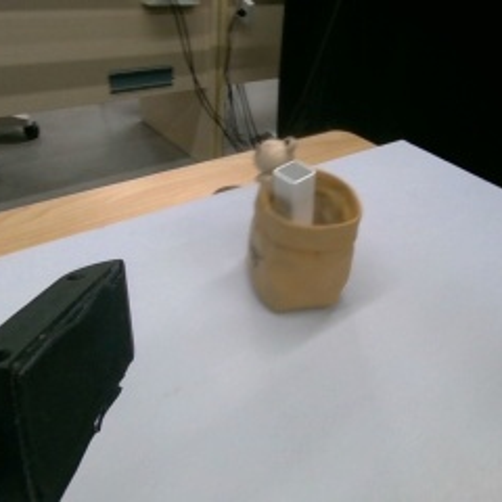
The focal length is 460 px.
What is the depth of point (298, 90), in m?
1.440
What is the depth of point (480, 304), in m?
0.344
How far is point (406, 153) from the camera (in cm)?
56.0
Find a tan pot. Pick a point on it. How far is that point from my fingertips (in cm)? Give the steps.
Where the fingertips would meet: pixel (319, 281), depth ≈ 11.4 cm
Tan pot: pixel (300, 256), depth ≈ 28.1 cm
Forward = object depth - fingertip depth = 28.1 - 11.4 = 16.7 cm
Right of the fingertips ≈ 0.2 cm
Down from the fingertips ≈ -0.4 cm
Straight-line distance = √(forward² + right² + down²) = √(16.7² + 0.2² + (-0.4)²) = 16.7 cm
